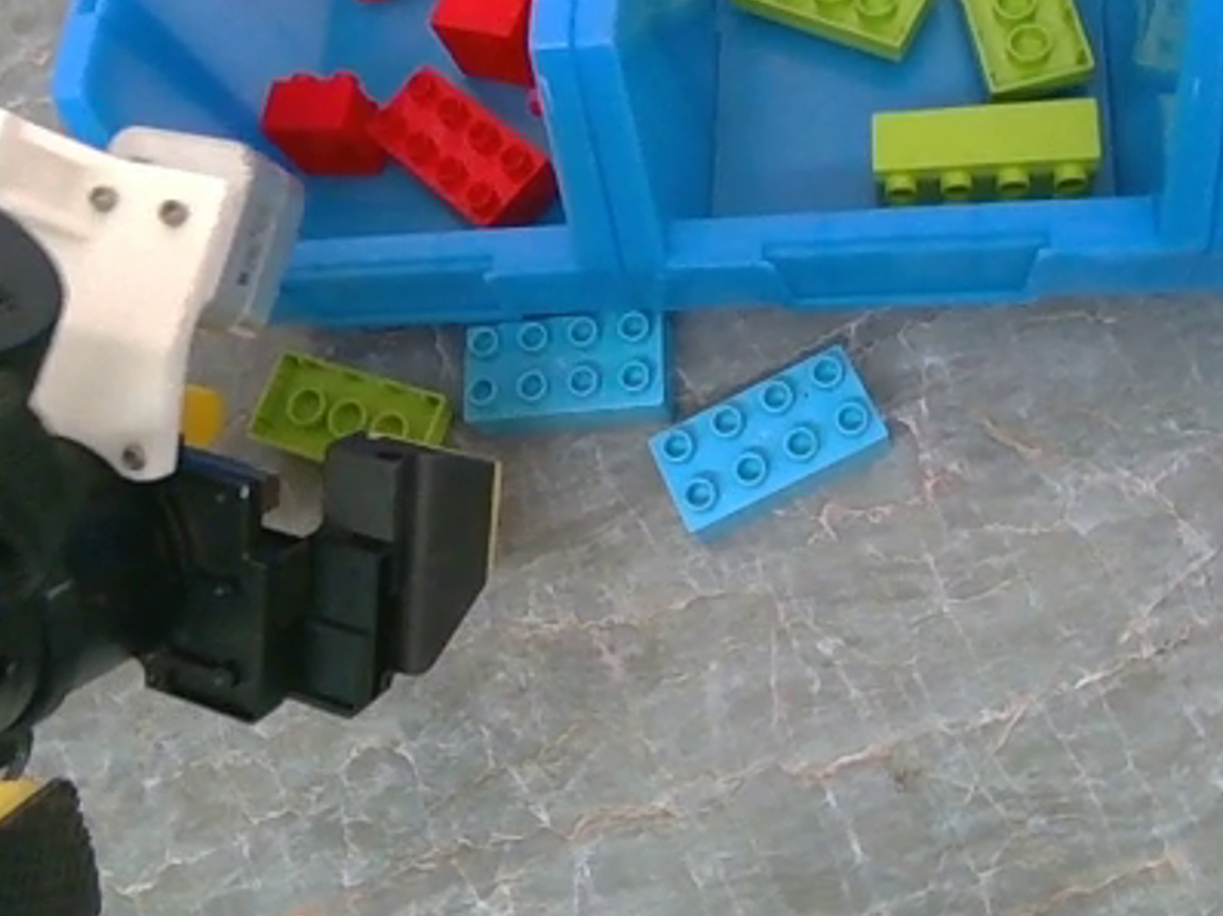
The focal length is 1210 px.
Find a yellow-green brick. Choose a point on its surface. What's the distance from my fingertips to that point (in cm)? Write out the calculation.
Where the fingertips would meet: at (666, 838), depth ≈ 9.3 cm
Yellow-green brick: at (978, 152), depth ≈ 34.5 cm
Ahead = object depth − fingertip depth = 34.5 − 9.3 = 25.2 cm
Right of the fingertips ≈ 9.1 cm
Down from the fingertips ≈ -10.3 cm
Straight-line distance = √(ahead² + right² + down²) = √(25.2² + 9.1² + (-10.3)²) = 28.7 cm
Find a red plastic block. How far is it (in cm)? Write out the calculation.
Location: (434, 127)
Opposite edges: (436, 196), (495, 117)
Size in the image = √((495 − 436)² + (196 − 117)²) = 99 px
True size ≈ 3.3 cm
Distance from the camera = focal length × true size / size in the image = 1210 × 3.3 / 99 = 40.3 cm
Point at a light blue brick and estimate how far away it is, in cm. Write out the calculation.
Location: (570, 367)
Opposite edges: (465, 378), (668, 365)
Size in the image = √((668 − 465)² + (378 − 365)²) = 203 px
True size ≈ 6.4 cm
Distance from the camera = focal length × true size / size in the image = 1210 × 6.4 / 203 = 38.1 cm
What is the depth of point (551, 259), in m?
0.341
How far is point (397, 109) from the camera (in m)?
0.411
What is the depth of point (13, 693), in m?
0.236
